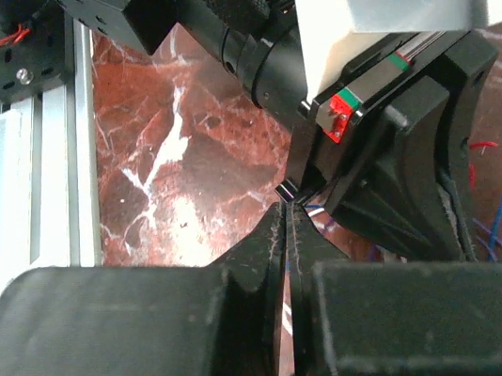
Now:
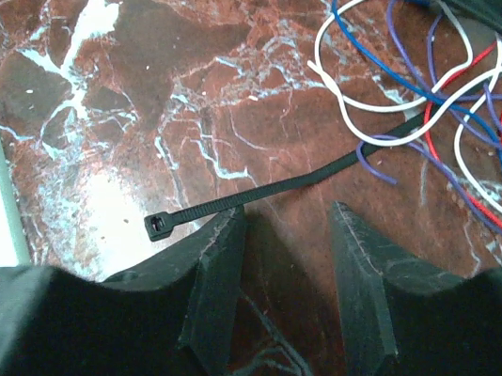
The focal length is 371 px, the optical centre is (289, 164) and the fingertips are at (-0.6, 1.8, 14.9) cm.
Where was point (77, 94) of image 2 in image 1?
[151, 207]
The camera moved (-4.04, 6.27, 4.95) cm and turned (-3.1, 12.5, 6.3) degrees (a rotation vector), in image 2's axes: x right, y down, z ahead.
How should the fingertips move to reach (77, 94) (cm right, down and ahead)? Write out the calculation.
In image 1: (151, 207)
Lens distortion: small
Without the rotation = (151, 207) rotated by (3.1, -12.5, -6.3) degrees = (56, 212)
Shift in y = 212 − 94 = 118 px
Pixels from centre = 212 − 164 = 48 px
Depth = (focal length × move down − pixels from centre × move ahead) / shift = (371 × 6.27 − 48 × 4.95) / 118 = (2326.17 − 237.6) / 118 = 2088.57 / 118 = 17.7 cm
Right of the camera = (x − centre x) × depth / focal length = (77 − 289) × 17.7 / 371 = -10.1 cm
Down from the camera = (y − centre y) × depth / focal length = (94 − 164) × 17.7 / 371 = -3.3 cm
From the fingertips = (right, down, depth) − fingertips = (-10.1, -3.3, 17.7) − (-0.6, 1.8, 14.9) = (-9.5, -5.1, 2.8) cm
Would the fingertips close on that exact spot? no
